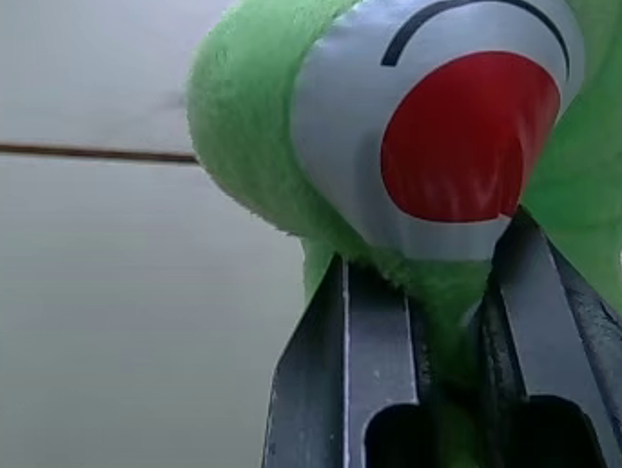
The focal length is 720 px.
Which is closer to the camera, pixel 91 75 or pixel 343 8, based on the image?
pixel 343 8

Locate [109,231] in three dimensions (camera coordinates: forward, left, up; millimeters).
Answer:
(149, 41, 1)

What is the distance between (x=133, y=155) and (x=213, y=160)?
8.8 centimetres

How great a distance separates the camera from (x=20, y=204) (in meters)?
0.153

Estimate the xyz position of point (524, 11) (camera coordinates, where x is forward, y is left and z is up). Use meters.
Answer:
(0.067, -0.021, 0.022)

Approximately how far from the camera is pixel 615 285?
0.357 ft

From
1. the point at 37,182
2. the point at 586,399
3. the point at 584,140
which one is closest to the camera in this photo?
the point at 586,399

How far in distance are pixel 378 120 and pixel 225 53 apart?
19mm

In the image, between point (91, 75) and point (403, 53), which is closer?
point (403, 53)

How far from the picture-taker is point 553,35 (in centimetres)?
6.9

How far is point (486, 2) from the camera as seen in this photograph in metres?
0.067

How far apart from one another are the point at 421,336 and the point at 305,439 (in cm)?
1.4

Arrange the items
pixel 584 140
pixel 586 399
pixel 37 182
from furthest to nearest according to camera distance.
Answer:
pixel 37 182, pixel 584 140, pixel 586 399

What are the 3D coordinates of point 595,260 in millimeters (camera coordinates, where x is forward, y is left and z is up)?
(102, -41, -4)

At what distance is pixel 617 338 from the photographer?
2.64 inches

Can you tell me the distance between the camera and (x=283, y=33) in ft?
0.229

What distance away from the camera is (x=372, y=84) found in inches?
2.55

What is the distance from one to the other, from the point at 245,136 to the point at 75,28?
12.6 centimetres

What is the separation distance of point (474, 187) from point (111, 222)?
0.102 meters

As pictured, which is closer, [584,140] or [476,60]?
[476,60]

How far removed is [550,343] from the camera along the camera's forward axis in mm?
66

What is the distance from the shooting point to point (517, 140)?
6.6cm
